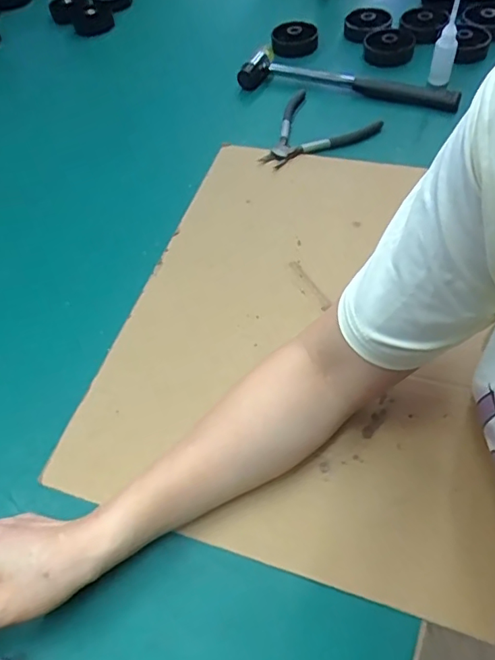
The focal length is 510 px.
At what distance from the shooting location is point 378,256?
324 millimetres

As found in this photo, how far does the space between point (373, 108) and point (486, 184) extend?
1.394 feet

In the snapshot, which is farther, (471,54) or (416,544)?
(471,54)

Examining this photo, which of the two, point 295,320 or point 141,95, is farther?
point 141,95

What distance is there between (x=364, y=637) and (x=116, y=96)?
74.7 cm

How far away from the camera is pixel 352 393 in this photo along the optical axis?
36.1cm

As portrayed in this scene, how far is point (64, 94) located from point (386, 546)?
646 millimetres

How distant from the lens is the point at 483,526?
14.27 inches

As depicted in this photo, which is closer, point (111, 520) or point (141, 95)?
point (111, 520)

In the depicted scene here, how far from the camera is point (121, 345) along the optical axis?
1.542 feet

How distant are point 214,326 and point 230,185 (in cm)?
17.9

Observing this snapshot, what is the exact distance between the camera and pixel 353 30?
0.701 metres

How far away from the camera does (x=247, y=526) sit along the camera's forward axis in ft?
1.229

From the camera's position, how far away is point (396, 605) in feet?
1.116

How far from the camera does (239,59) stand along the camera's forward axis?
93.6 centimetres

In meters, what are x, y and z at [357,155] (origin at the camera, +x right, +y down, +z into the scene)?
(0.127, -0.200, 0.586)

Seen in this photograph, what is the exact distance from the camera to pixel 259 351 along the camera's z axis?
0.459 meters

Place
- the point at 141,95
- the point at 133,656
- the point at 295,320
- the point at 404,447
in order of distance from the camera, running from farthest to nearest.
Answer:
the point at 141,95 → the point at 295,320 → the point at 404,447 → the point at 133,656

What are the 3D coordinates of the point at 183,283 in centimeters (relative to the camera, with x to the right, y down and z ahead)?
(-6.4, -4.6, 50.7)

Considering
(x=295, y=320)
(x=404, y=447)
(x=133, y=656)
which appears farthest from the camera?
(x=295, y=320)

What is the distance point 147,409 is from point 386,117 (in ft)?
1.445

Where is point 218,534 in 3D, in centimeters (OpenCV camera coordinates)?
(-2.1, 14.7, 37.2)

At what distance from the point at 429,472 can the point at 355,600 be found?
10.4 centimetres
